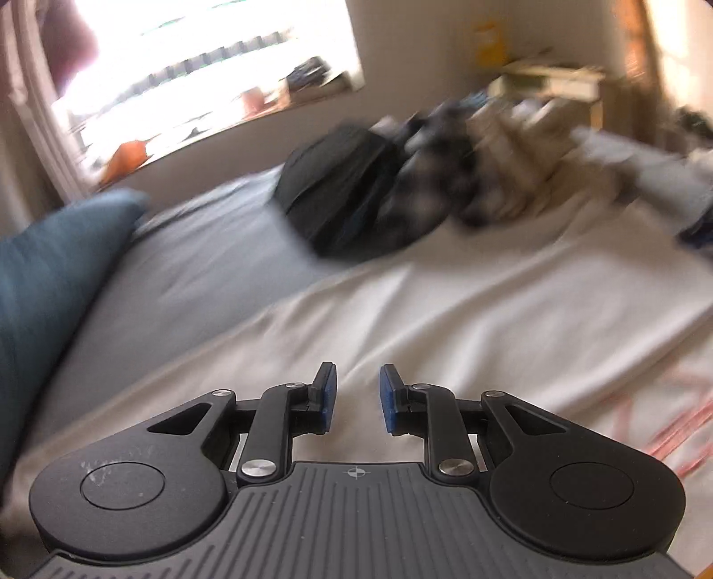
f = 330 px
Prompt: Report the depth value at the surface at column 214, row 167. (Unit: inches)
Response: about 54.5 inches

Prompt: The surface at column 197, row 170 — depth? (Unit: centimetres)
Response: about 135.9 centimetres

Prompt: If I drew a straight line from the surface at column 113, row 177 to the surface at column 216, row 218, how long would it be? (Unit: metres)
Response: about 1.141 metres

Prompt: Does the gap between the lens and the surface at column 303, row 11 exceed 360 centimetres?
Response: nope

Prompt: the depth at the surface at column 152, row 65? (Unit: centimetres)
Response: about 147.9 centimetres

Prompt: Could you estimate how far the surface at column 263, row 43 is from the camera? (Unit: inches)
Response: about 67.2 inches

